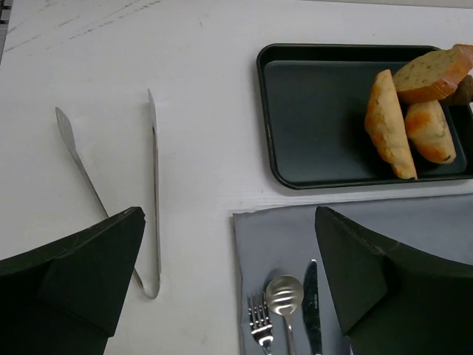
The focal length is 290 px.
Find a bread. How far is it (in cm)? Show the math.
Location: (385, 129)
Endpoints: (374, 83), (396, 175)
Size in the image = √((396 - 374)² + (175 - 83)²) = 95 px
Real size ≈ 13.5 cm
Depth = focal length × real size / size in the image = 290 × 13.5 / 95 = 41.2 cm
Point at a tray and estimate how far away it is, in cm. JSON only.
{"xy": [314, 85], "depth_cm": 46.7}
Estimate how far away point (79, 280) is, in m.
0.09
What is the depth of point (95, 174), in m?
0.38
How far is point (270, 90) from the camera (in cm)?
45.4
